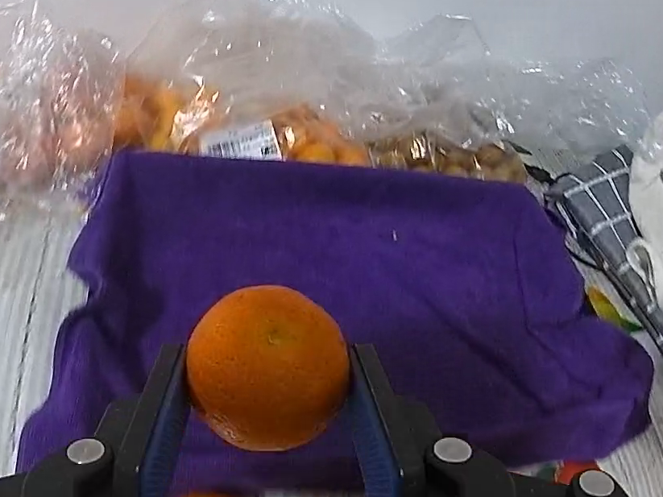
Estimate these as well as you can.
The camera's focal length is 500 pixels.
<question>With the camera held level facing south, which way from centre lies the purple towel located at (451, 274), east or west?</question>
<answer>West.</answer>
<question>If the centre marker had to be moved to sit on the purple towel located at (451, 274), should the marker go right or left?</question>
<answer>Right.</answer>
